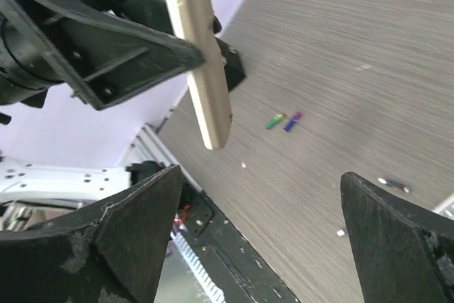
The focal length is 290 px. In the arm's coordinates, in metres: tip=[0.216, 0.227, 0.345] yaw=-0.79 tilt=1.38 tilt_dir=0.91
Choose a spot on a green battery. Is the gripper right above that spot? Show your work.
Green battery: at (280, 117)
Spot straight below the gripper: (398, 242)
Error right in the image ≈ -0.169 m
Error up in the image ≈ 0.245 m
Image right, in the arm's axes = (cos(yaw), sin(yaw)) = (cos(-0.79), sin(-0.79)) = (0.704, -0.710)
Image up, in the arm's axes = (-sin(yaw), cos(yaw)) = (0.710, 0.704)
Move = error right * image right + error up * image up = -0.169 * (0.704, -0.710) + 0.245 * (0.710, 0.704) = (0.055, 0.292) m
Goal = tip + move = (0.216, 0.227) + (0.055, 0.292) = (0.271, 0.519) m
Length of the move = sqrt(0.055^2 + 0.292^2) = 0.297 m
Lined up (within 0.02 m)? 0.297 >= 0.02, so no
